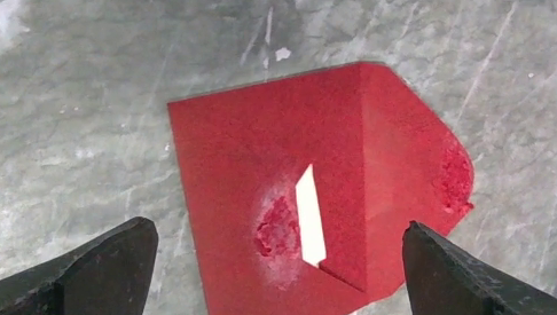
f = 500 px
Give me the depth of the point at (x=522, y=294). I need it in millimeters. It's roughly 87 millimeters from the lens.
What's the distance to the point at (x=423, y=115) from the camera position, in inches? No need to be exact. About 12 inches.
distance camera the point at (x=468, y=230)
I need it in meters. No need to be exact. 0.36 meters, roughly.
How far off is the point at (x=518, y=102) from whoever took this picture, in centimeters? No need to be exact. That's 35 centimeters.
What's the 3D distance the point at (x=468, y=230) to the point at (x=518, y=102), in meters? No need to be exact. About 0.10 meters.
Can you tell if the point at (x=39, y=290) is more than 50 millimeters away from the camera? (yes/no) yes
